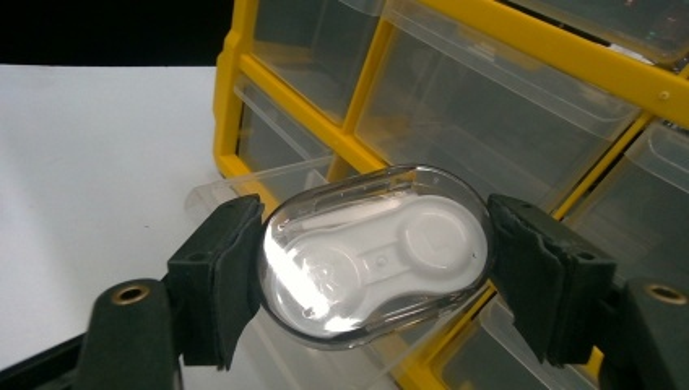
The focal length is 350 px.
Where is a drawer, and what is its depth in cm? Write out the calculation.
Location: (475, 111)
Edges: (379, 71), (585, 169)
Apparent span = √((585 − 379)² + (169 − 71)²) = 228 px
Real span ≈ 11.0 cm
Distance = focal length × real span / apparent span = 350 × 11.0 / 228 = 16.9 cm
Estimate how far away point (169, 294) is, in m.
0.07
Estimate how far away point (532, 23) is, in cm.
13.4
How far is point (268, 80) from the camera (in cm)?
26.0
